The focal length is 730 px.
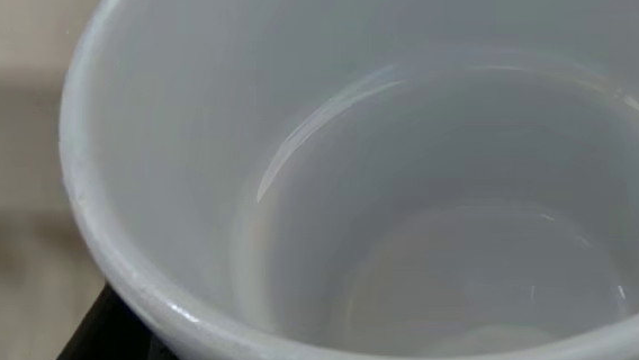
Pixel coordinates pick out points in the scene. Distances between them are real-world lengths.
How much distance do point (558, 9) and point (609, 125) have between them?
0.80 inches

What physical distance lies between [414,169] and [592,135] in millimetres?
31

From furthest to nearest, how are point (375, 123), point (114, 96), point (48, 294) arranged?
point (48, 294)
point (375, 123)
point (114, 96)

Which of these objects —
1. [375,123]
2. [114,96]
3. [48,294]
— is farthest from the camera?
[48,294]

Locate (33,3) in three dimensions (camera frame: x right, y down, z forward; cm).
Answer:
(-16.5, -10.2, 45.3)

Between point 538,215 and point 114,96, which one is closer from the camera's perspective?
point 114,96

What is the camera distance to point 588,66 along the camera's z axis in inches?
4.49

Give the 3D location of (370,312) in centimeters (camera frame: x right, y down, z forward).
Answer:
(0.9, 2.3, 12.8)

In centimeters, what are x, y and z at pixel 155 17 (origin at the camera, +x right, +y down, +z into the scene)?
(-2.0, -2.0, 9.6)

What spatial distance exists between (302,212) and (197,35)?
0.036 meters

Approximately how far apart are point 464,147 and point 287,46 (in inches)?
1.40

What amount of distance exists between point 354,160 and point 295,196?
0.012 meters

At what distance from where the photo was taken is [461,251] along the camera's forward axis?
0.131 meters

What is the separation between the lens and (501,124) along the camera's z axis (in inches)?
4.87

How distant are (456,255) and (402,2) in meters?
0.045

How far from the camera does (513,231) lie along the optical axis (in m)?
0.130

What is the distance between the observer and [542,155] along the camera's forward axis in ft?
0.407

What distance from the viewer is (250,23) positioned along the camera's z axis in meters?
0.109

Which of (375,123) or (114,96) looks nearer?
(114,96)

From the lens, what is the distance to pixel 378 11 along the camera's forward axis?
0.118m

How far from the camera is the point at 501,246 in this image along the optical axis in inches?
5.10

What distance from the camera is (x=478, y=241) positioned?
0.429 ft

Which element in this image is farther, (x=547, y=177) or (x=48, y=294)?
(x=48, y=294)
